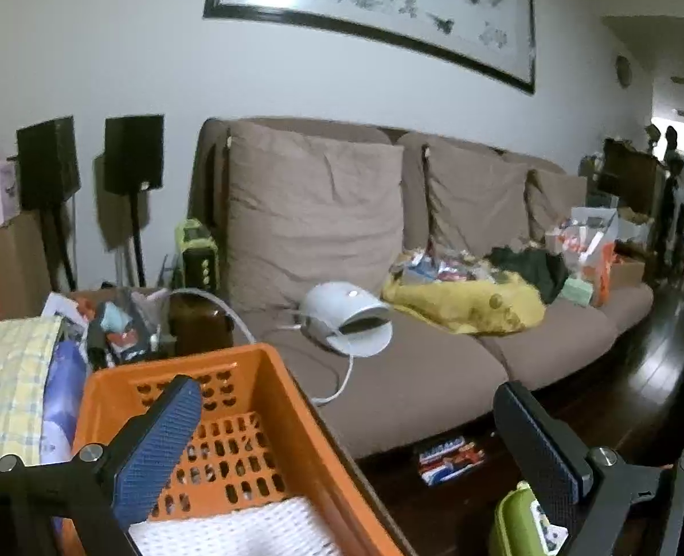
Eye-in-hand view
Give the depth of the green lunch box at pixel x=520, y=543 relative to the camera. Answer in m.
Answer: 0.457
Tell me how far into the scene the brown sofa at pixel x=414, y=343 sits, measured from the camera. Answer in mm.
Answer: 756
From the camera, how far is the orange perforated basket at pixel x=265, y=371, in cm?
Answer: 40.7
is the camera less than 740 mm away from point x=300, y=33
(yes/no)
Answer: no
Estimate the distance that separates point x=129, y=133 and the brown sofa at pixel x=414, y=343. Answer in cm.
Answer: 92.2
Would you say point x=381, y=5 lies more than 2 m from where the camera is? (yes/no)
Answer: no
